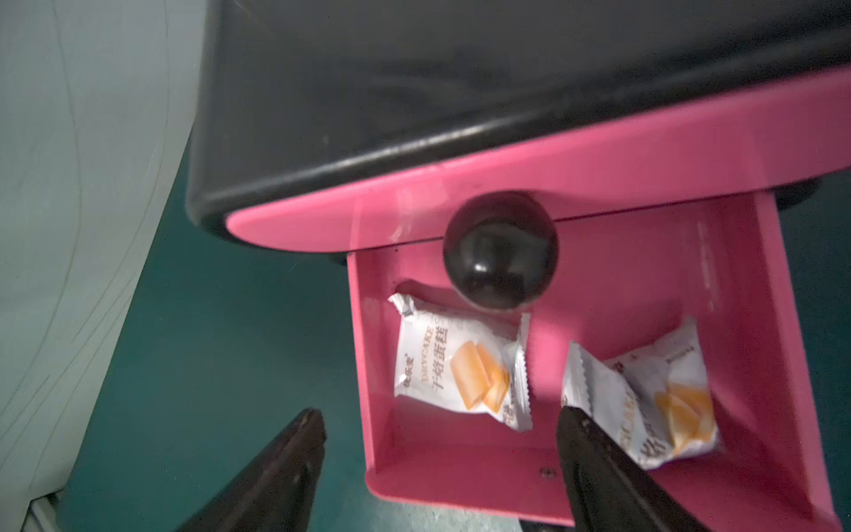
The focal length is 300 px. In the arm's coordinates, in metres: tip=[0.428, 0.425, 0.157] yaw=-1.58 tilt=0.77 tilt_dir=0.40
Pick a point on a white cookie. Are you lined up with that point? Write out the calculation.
White cookie: at (460, 368)
Spot straight below the gripper: (470, 401)
Error right in the picture ≈ -0.004 m
Error up in the picture ≈ 0.014 m
Picture right, in the arm's axes = (cos(yaw), sin(yaw)) = (cos(-1.58), sin(-1.58)) = (-0.009, -1.000)
Picture up, in the arm's axes = (-sin(yaw), cos(yaw)) = (1.000, -0.009)
Move = error right × picture right + error up × picture up = -0.004 × (-0.009, -1.000) + 0.014 × (1.000, -0.009) = (0.014, 0.004) m
New position = tip + move = (0.428, 0.425) + (0.014, 0.004) = (0.442, 0.429) m
Distance to move = √(0.014² + 0.004²) = 0.015 m
Lined up (within 0.02 m)? 0.015 < 0.02, so yes
